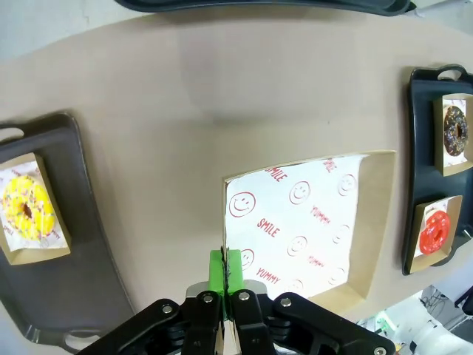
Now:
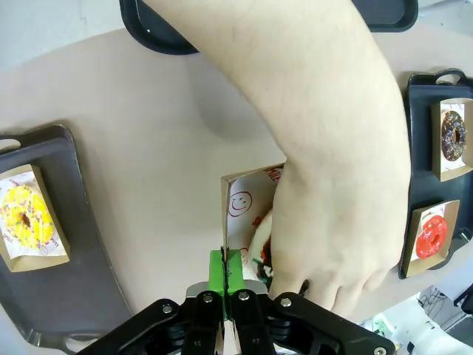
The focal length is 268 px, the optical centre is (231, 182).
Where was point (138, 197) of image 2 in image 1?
[142, 188]
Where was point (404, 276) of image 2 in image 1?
[408, 273]
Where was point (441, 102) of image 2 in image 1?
[443, 97]
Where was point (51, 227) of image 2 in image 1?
[52, 218]
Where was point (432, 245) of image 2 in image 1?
[436, 241]
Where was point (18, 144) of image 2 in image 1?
[21, 134]
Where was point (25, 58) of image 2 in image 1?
[31, 49]
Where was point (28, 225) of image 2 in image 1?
[29, 216]
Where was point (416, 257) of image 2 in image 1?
[419, 253]
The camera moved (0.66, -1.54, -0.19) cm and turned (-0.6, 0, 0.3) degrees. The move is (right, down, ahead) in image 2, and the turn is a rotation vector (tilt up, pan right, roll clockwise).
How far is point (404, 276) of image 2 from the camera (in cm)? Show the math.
Match in image 1: (408, 273)
Lens distortion: too large to triangulate
Depth: about 43.4 cm
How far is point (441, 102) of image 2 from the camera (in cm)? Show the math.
Match in image 1: (443, 97)
Lens distortion: too large to triangulate
Depth: about 34.8 cm
